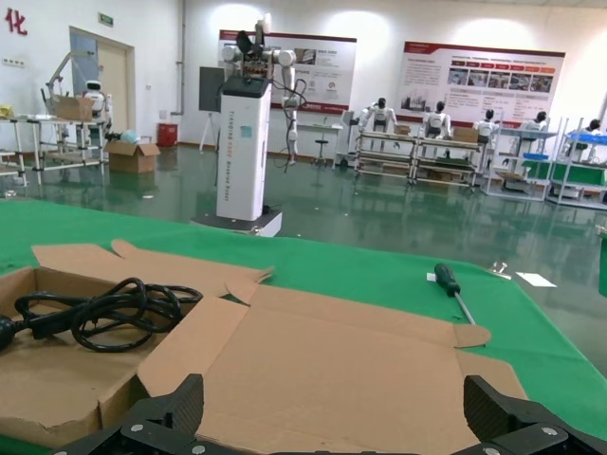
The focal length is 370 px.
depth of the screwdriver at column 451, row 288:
0.6 metres
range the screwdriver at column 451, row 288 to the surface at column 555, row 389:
0.2 metres
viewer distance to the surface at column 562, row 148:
5.4 metres
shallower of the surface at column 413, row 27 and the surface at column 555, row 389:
the surface at column 555, row 389
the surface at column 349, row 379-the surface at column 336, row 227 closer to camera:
the surface at column 349, row 379
